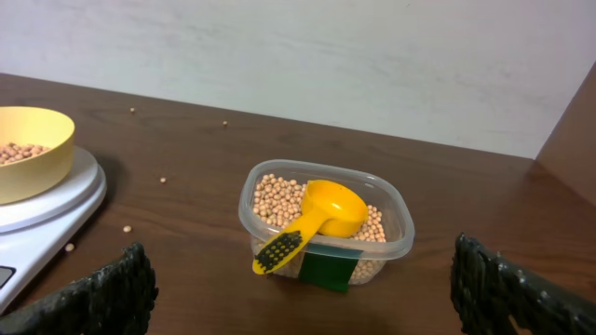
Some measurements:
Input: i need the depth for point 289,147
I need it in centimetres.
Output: 51.3
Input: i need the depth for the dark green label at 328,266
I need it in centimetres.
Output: 25.8
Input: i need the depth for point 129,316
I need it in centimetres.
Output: 8.3
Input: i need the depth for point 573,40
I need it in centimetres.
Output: 54.4
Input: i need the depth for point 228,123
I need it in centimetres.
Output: 55.2
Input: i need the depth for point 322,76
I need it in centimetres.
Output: 57.3
